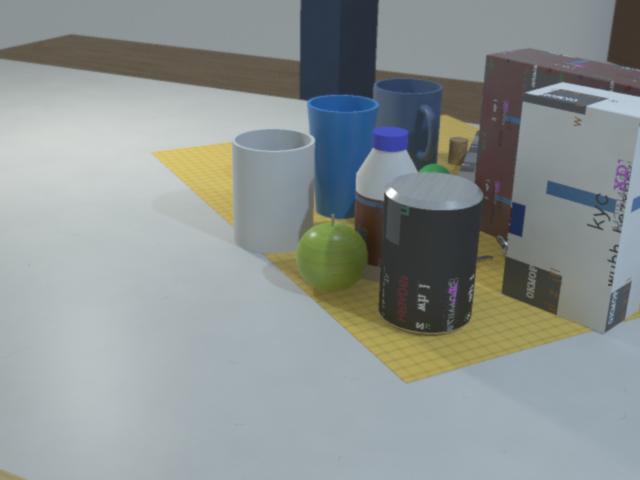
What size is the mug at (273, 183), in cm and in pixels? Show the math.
Physical size: about 12.3 cm
Endpoints: (273, 128), (273, 252)
Apparent size = 252 - 128 = 124 px
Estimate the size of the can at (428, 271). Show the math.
Physical size: about 12.5 cm
Endpoints: (425, 335), (434, 173)
Apparent size = sqrt((434 - 425)^2 + (335 - 173)^2) = 162 px
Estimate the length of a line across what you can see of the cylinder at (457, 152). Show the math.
Physical size: about 3.3 cm
Endpoints: (457, 164), (459, 137)
Apparent size = sqrt((459 - 457)^2 + (164 - 137)^2) = 27 px
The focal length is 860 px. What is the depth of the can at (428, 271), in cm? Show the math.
Distance from the camera = focal length * physical size / apparent size = 860 * 12.5 / 162 = 66.4 cm
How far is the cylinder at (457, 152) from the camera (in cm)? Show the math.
Distance from the camera = focal length * physical size / apparent size = 860 * 3.3 / 27 = 105.1 cm
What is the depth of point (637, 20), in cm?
577.0
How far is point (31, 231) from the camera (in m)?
0.838
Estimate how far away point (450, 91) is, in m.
5.185
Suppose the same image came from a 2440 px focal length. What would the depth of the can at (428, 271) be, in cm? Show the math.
Distance from the camera = focal length * physical size / apparent size = 2440 * 12.5 / 162 = 188.3 cm
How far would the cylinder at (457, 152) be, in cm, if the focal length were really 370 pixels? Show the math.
Distance from the camera = focal length * physical size / apparent size = 370 * 3.3 / 27 = 45.2 cm
